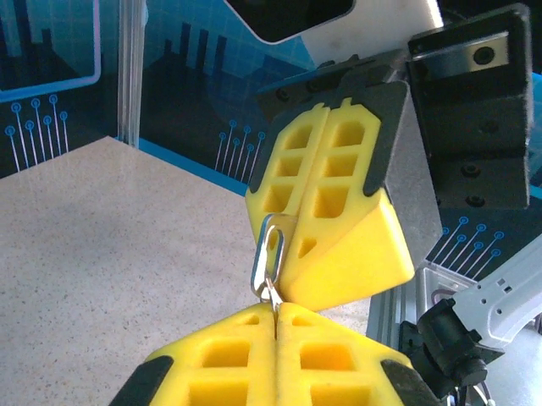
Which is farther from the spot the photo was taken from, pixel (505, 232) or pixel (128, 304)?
pixel (505, 232)
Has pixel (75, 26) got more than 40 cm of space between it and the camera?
yes
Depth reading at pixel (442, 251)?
71.3 cm
